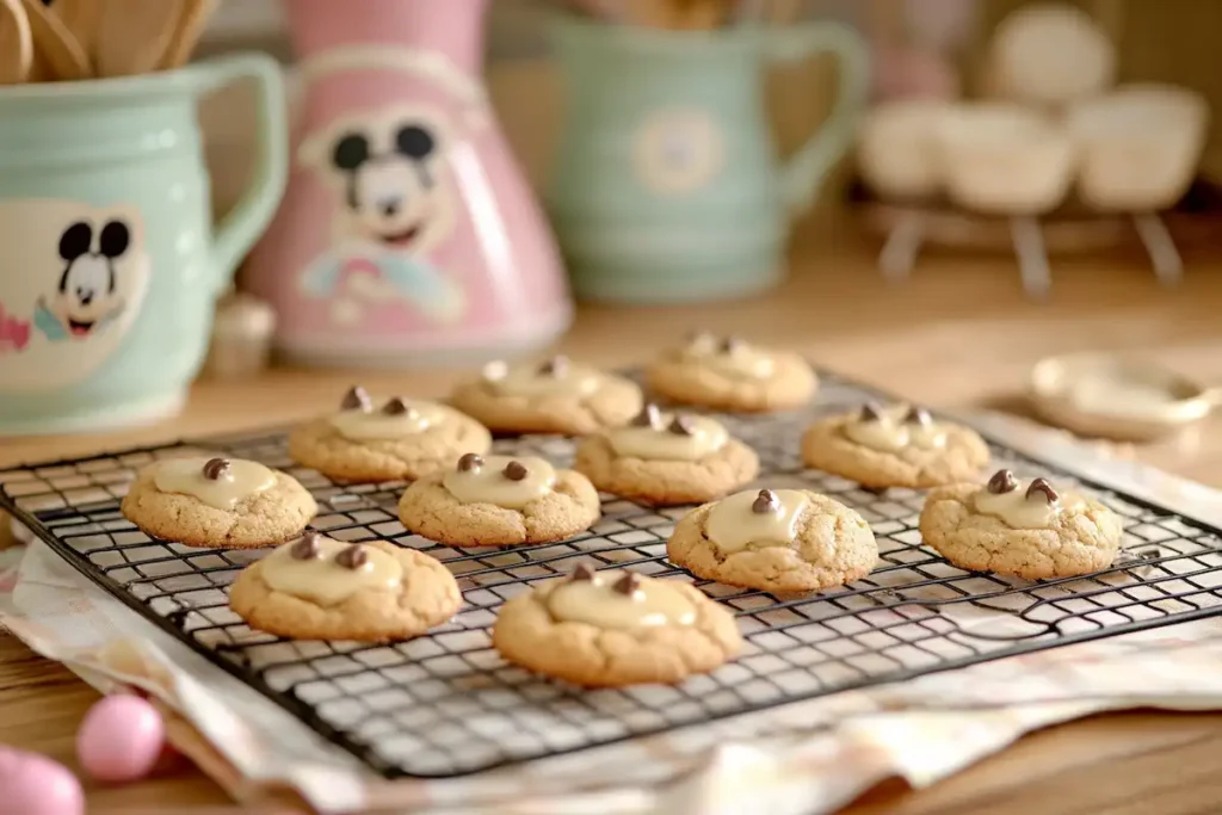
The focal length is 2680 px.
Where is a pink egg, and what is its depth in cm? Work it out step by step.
Location: (119, 739)
Opposite edges: (88, 772), (153, 707)
Size in the image = √((153 - 88)² + (772 - 707)²) = 92 px
Real size ≈ 2.4 cm
Depth = focal length · real size / size in the image = 2680 · 2.4 / 92 = 69.9 cm
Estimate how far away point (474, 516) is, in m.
0.831
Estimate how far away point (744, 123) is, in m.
1.192
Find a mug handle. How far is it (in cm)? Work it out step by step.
Location: (265, 161)
Opposite edges: (223, 289), (253, 54)
Size in the image = √((253 - 223)² + (289 - 54)²) = 237 px
Real size ≈ 8.9 cm
Depth = focal length · real size / size in the image = 2680 · 8.9 / 237 = 100.6 cm
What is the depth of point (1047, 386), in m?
1.037
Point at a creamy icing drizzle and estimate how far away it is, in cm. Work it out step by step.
Location: (618, 602)
Opposite edges: (548, 596), (695, 606)
Size in the image = √((695 - 548)² + (606 - 596)²) = 147 px
Real size ≈ 4.1 cm
Depth = focal length · real size / size in the image = 2680 · 4.1 / 147 = 74.7 cm
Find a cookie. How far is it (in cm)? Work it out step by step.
Location: (615, 630)
Opposite edges: (493, 625), (740, 635)
Size in the image = √((740 - 493)² + (635 - 625)²) = 247 px
Real size ≈ 6.8 cm
Depth = focal length · real size / size in the image = 2680 · 6.8 / 247 = 73.8 cm
